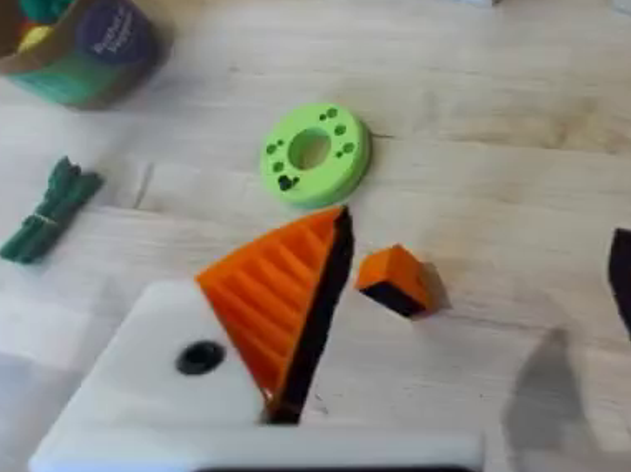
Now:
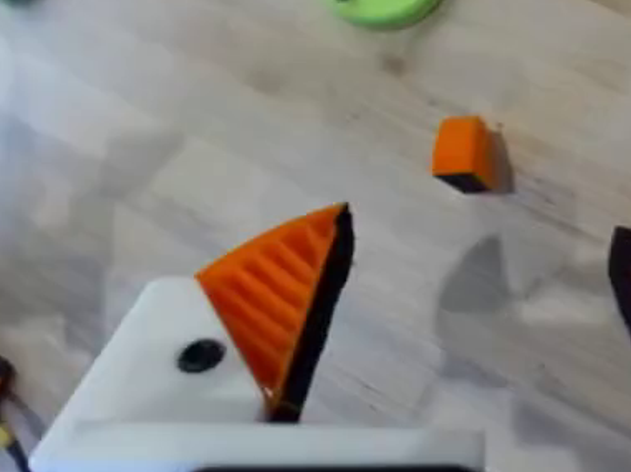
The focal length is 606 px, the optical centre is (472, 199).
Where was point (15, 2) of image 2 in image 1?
[28, 262]
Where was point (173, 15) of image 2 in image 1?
[155, 238]
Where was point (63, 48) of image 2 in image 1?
[67, 287]
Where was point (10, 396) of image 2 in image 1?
out of view
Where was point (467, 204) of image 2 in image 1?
[411, 328]
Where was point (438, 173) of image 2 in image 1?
[361, 286]
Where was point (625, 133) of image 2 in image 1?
[530, 233]
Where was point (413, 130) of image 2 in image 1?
hidden
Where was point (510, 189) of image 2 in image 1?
[446, 306]
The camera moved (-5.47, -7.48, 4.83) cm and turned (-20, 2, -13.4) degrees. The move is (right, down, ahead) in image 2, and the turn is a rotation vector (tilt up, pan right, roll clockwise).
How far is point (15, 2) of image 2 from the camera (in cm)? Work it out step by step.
Same point in image 1: (28, 262)
Lens distortion: small
Without the rotation = (28, 262) rotated by (20, -2, 13.4) degrees = (-9, -71)
Parallax in y = -71 − 2 = -73 px
Pixels from centre = -71 − 199 = -270 px
Depth = (focal length × move down − pixels from centre × move ahead) / parallax = (606 × (-7.48) − (-270) × 4.83) / (-73) = (-4532.88 − (-1304.1)) / (-73) = -3228.78 / (-73) = 44.2 cm
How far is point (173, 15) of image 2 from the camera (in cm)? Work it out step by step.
Same point in image 1: (155, 238)
Lens distortion: small
Without the rotation = (155, 238) rotated by (20, -2, 13.4) degrees = (132, -64)
Parallax in y = -64 − 15 = -79 px
Pixels from centre = -64 − 199 = -263 px
Depth = (focal length × move down − pixels from centre × move ahead) / parallax = (606 × (-7.48) − (-263) × 4.83) / (-79) = (-4532.88 − (-1270.29)) / (-79) = -3262.59 / (-79) = 41.3 cm
